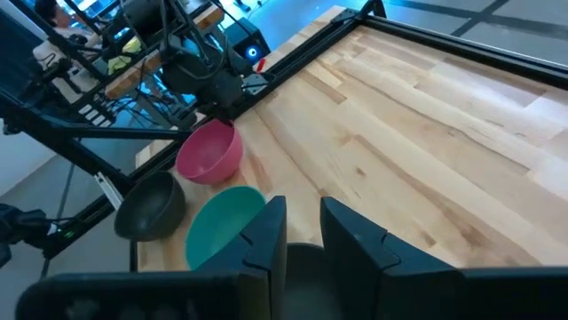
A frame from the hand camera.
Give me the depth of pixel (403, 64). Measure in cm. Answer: 57.4 cm.
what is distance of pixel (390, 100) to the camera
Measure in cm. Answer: 53.0 cm.
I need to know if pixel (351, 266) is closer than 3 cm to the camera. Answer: No.
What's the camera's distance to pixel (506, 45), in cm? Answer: 163.5 cm.
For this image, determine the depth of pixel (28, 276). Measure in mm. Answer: 2246 mm.
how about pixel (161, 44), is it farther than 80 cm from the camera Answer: No.
